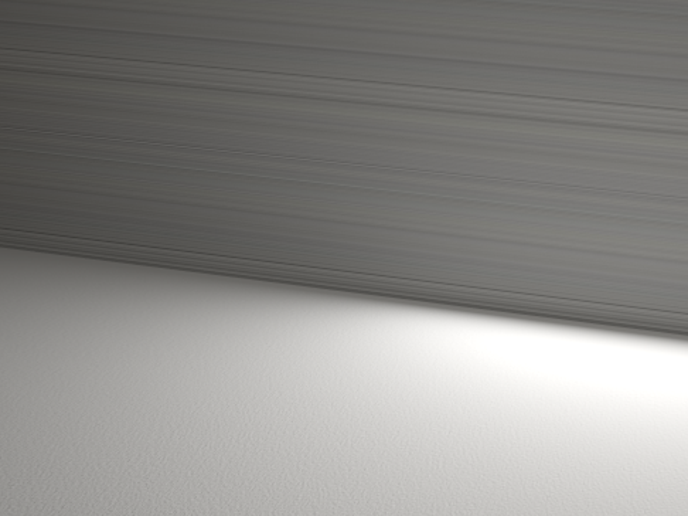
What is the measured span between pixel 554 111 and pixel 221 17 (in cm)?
155

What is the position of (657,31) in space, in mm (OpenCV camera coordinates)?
(1308, -942, 5194)

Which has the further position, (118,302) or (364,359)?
(118,302)

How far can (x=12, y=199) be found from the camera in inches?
239

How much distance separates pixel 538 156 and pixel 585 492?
84.1 inches

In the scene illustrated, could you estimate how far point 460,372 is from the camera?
4.64 meters

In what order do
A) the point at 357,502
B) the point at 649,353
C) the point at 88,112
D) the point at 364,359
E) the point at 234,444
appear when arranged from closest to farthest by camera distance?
the point at 357,502 < the point at 234,444 < the point at 364,359 < the point at 649,353 < the point at 88,112

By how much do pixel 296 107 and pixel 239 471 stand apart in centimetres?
243

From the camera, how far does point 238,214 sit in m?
5.80

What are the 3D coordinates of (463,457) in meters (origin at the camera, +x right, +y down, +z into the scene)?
(0.36, 0.60, 3.80)

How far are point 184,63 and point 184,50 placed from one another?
0.19 feet

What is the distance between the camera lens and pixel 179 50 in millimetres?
5717

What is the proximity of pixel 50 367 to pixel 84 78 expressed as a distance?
1941mm

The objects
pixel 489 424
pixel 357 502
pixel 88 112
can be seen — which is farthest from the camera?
pixel 88 112

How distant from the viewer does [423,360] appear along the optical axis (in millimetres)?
4755

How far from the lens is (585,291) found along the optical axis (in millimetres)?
5471

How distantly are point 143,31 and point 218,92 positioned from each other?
1.48 feet

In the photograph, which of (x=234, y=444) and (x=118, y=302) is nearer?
(x=234, y=444)

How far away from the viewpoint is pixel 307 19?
5542 millimetres

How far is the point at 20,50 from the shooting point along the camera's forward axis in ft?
19.4

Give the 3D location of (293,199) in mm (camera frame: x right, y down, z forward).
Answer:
(-229, -269, 5716)

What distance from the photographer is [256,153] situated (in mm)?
5720

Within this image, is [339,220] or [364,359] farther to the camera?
[339,220]
